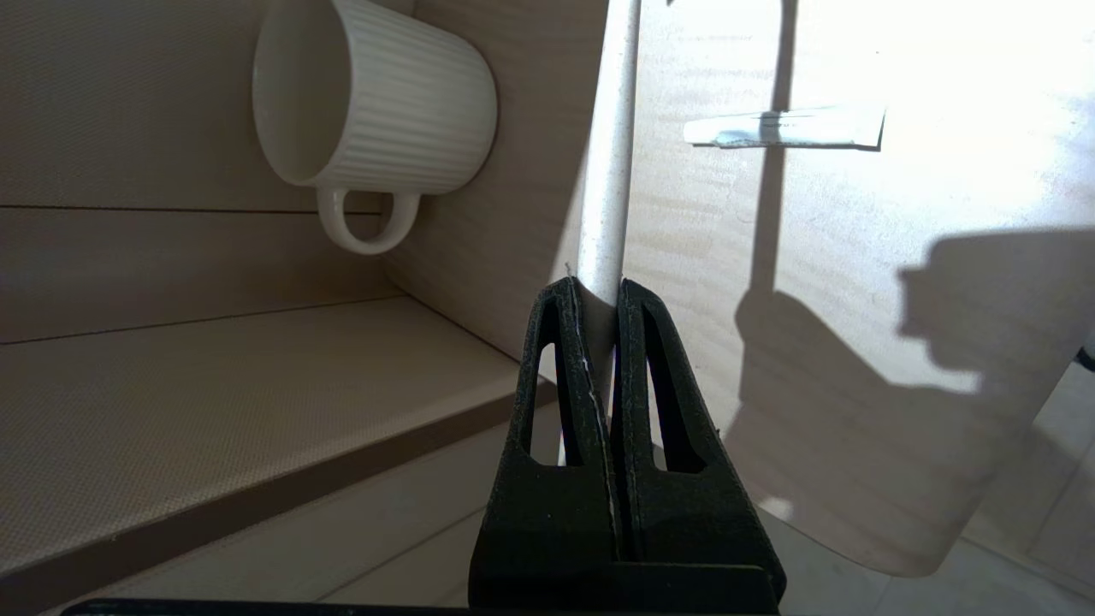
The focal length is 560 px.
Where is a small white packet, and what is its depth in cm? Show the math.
Location: (784, 129)
Edges: (685, 124), (883, 126)
Size in the image = √((883 - 685)² + (126 - 124)²) = 198 px
Actual size ≈ 7.5 cm
Distance = focal length · actual size / size in the image = 560 · 7.5 / 198 = 21.2 cm
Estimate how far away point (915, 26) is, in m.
0.194
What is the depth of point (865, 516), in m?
0.222
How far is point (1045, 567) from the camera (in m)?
0.805
